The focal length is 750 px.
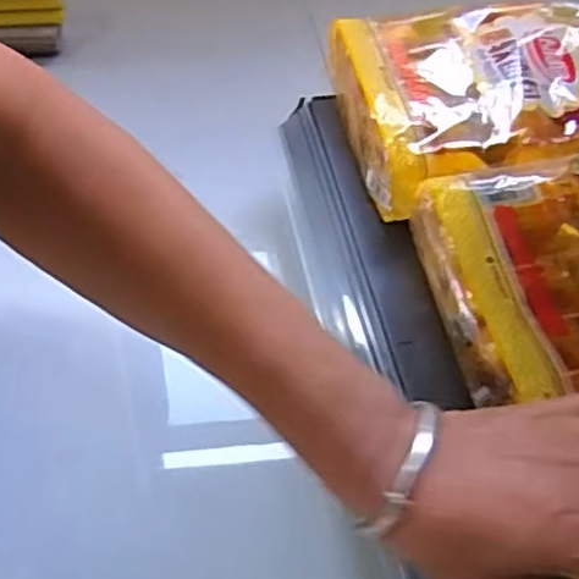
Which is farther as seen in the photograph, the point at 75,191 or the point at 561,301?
the point at 561,301

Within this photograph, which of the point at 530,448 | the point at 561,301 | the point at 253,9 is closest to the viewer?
the point at 530,448

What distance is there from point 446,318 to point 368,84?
19.2 cm

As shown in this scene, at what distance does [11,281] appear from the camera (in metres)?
0.66

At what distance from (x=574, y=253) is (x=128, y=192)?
1.017ft

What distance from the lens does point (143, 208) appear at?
1.047 feet

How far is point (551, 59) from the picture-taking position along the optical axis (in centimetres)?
59.4

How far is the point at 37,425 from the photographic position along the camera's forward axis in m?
0.61

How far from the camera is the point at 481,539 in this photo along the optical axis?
0.33m

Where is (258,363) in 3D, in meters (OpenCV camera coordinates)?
(-0.015, 0.030, 0.335)

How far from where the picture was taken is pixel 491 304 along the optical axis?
477 mm

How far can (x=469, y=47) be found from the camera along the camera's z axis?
61.0 centimetres

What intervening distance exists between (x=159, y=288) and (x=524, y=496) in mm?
171

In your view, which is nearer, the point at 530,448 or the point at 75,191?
the point at 75,191

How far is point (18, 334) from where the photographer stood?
0.64 meters

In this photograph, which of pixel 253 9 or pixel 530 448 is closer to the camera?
pixel 530 448

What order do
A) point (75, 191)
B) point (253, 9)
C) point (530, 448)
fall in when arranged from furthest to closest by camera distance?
point (253, 9)
point (530, 448)
point (75, 191)

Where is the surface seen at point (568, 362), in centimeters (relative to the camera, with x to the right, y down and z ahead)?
(15.7, 3.8, 46.2)

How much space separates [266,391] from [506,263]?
0.707 feet

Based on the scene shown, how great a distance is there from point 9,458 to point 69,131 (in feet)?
1.23

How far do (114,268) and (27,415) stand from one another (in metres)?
0.34

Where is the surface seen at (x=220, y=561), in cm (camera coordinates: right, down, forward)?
(-5.2, 19.0, 56.2)

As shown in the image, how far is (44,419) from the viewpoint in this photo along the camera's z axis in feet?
2.02
